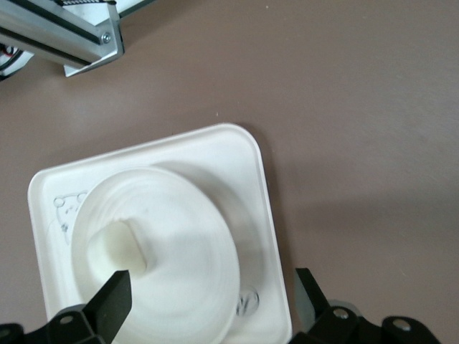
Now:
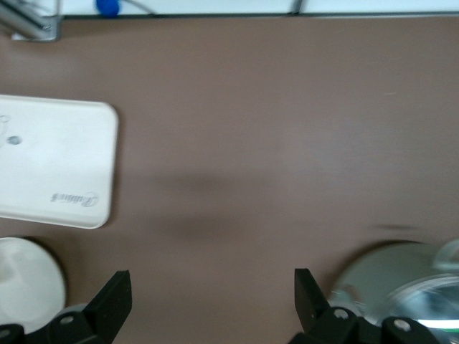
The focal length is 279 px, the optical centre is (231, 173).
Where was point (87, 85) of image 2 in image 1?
[185, 104]
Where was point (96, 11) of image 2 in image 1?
out of view
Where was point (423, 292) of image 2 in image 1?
out of view
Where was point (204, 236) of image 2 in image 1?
out of view
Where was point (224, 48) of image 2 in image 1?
out of view
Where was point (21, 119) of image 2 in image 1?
[104, 189]
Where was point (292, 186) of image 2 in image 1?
out of view
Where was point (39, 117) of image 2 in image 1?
[127, 178]
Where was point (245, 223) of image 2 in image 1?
out of view
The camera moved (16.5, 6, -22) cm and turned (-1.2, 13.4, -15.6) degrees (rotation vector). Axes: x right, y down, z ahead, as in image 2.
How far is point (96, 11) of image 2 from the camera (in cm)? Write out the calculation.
Same point in image 1: out of view, so can't triangulate
Estimated depth ~ 48.4 cm
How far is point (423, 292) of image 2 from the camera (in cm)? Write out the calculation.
Same point in image 1: out of view, so can't triangulate
Estimated depth ~ 31.4 cm
